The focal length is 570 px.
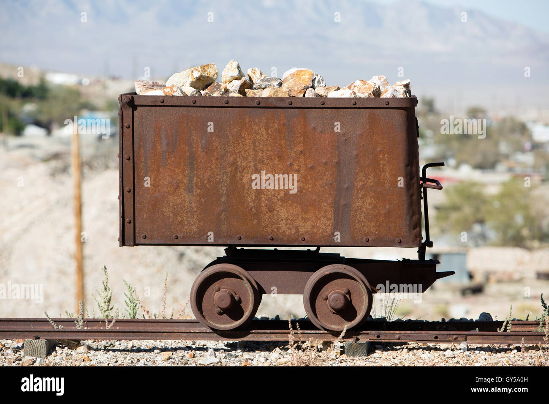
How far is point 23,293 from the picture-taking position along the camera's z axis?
2217cm

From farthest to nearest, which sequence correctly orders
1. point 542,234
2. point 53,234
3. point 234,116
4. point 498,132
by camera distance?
point 498,132 → point 542,234 → point 53,234 → point 234,116

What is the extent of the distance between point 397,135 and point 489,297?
114 feet

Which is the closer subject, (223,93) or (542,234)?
(223,93)

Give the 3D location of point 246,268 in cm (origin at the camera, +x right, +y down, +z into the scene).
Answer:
(-29, 70, 595)

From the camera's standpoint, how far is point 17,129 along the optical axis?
56031mm

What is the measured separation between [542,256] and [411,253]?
1970cm

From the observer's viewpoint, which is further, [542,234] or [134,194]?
[542,234]

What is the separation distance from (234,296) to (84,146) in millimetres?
40520

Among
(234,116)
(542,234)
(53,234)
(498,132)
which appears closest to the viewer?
(234,116)

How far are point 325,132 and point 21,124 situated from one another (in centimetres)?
5863

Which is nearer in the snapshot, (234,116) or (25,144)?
(234,116)

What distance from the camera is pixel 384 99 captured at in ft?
18.0

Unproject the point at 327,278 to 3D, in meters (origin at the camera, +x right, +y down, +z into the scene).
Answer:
(0.54, 0.78, 5.84)

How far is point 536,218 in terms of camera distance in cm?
4797

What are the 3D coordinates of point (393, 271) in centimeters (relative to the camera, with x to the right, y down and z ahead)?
(126, 73, 598)

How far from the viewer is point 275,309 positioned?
63.5ft

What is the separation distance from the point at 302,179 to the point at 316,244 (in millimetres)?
657

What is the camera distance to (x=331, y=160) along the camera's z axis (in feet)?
18.3

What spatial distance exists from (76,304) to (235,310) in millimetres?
15449

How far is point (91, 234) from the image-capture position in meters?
25.4

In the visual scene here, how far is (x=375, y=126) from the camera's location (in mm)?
5543

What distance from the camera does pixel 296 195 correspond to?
5605 millimetres
